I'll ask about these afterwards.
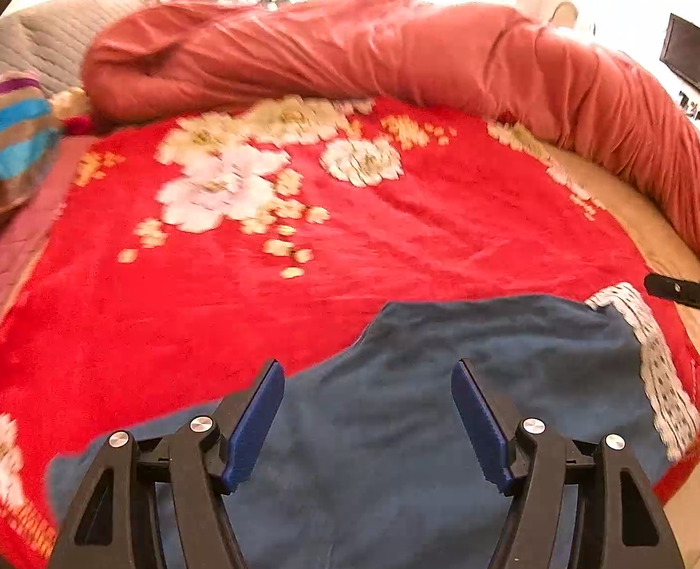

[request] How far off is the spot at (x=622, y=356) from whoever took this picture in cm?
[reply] 17.5
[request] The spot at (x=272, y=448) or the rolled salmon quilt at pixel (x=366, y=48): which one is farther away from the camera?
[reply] rolled salmon quilt at pixel (x=366, y=48)
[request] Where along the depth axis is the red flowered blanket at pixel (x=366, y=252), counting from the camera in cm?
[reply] 27.1
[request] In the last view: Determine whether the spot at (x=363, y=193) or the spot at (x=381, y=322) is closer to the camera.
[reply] spot at (x=381, y=322)
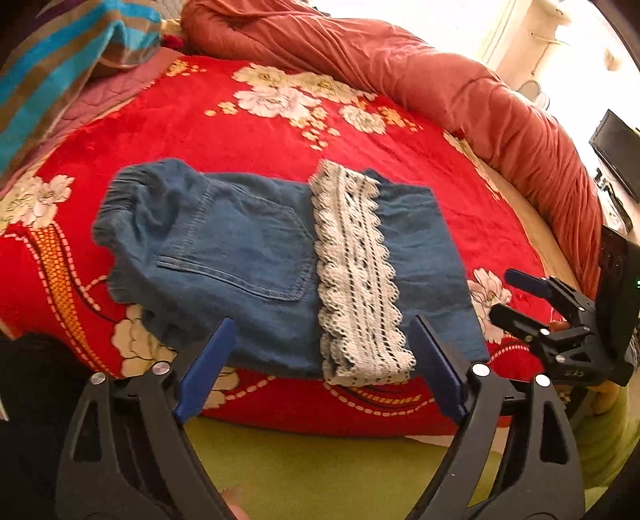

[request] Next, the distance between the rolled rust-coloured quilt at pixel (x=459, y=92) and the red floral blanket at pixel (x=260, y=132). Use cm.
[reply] 64.9
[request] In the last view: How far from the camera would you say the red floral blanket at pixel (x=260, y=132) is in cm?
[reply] 31.5
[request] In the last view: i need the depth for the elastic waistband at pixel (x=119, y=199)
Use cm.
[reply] 13.2
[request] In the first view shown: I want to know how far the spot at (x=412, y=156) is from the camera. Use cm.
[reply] 38.2
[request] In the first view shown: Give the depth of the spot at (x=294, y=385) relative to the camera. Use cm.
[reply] 17.8
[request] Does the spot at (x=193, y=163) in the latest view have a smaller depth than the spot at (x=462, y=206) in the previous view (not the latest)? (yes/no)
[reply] yes
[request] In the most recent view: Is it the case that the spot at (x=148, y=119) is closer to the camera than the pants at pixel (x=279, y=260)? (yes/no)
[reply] no
